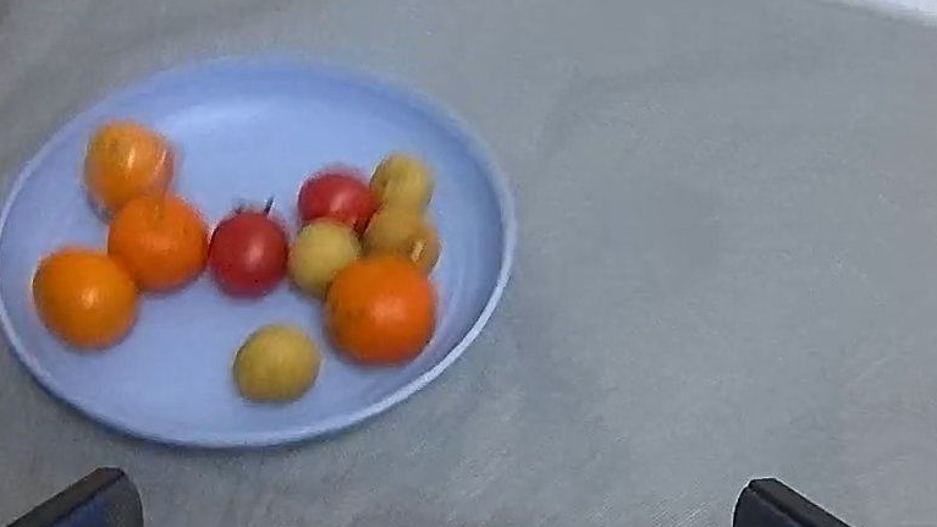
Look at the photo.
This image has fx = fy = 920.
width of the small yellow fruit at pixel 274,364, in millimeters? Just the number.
29
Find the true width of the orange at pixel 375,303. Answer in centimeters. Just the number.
3.7
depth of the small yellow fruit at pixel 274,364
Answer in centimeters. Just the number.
29.5
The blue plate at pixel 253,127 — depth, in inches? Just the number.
15.4
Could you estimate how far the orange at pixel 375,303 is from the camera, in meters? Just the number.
0.303
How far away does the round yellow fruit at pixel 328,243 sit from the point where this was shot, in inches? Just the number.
12.8
